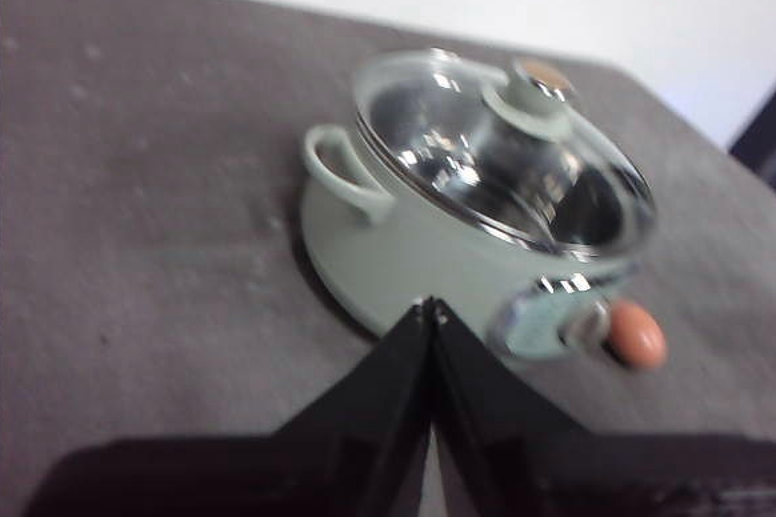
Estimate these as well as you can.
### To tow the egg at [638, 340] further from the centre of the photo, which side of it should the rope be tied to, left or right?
right

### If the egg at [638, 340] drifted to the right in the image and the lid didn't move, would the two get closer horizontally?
no

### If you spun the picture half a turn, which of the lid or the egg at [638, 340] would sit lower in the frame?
the lid

